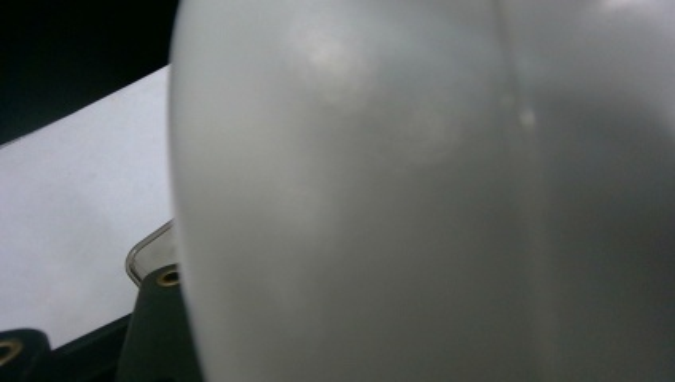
Estimate the true distance between pixel (101, 182) and pixel (102, 292). Report lengths in cm. No need to be exact. Spell it out. ten centimetres
Estimate the true distance between pixel (91, 271) and pixel (144, 247). Report lengths in cm. No need to be exact. Spell it out. eleven centimetres
Estimate the true distance between pixel (148, 271) and pixel (74, 336). Report lengths in cm. No need to be exact. Spell it out. eleven centimetres
Pixel (101, 182) is how far from the camera, in cm? No need to be exact. Spell it out. twenty-nine centimetres
With pixel (144, 247) as zero, what's the depth of pixel (74, 336), in cm? No need to be exact. Spell it out. five centimetres
Tell me the distance from the viewpoint to pixel (56, 323). Report lengths in cm. No need to be exact. Spell it out. twenty-two centimetres
